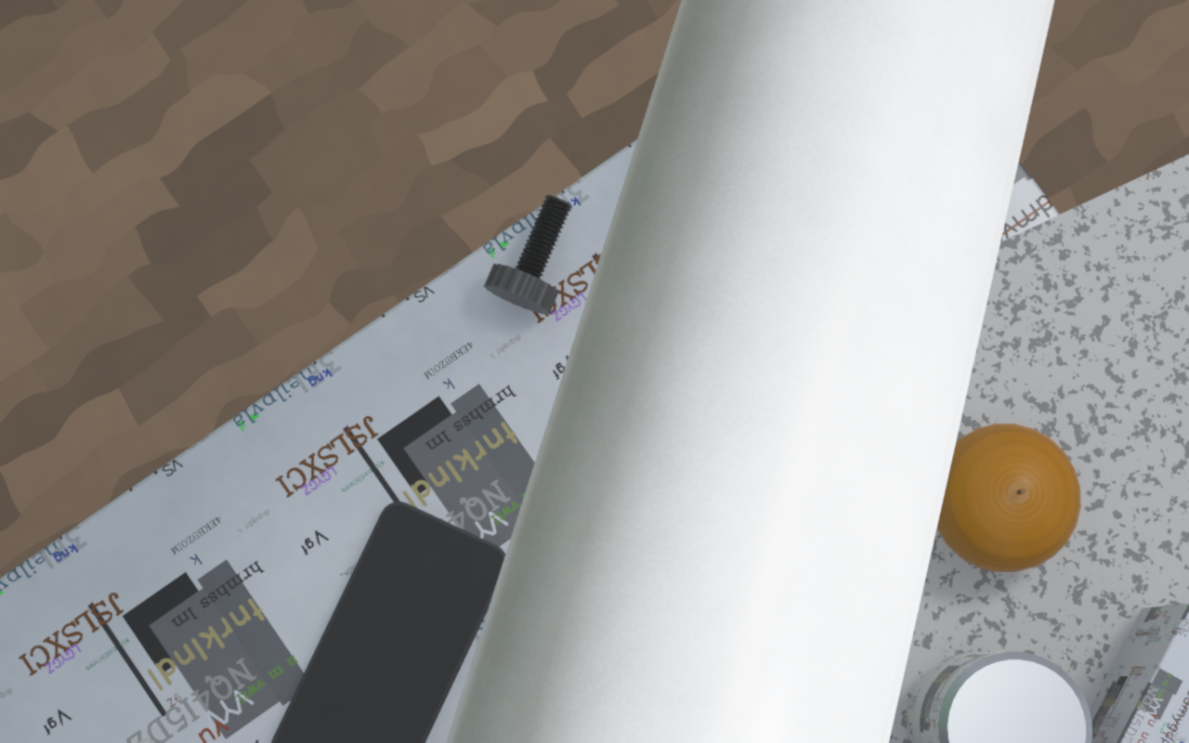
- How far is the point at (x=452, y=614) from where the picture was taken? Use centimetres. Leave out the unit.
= 110.9
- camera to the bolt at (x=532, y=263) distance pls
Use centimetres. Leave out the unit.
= 111.9
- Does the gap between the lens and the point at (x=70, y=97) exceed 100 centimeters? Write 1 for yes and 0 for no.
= 1
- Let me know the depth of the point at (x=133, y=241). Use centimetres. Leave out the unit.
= 183.0
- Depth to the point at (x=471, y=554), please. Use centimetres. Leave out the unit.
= 111.3
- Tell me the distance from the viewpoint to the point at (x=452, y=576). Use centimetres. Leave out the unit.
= 111.2
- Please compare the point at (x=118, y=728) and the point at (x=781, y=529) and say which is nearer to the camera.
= point at (x=781, y=529)
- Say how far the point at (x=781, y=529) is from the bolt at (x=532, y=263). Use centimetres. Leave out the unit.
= 74.1
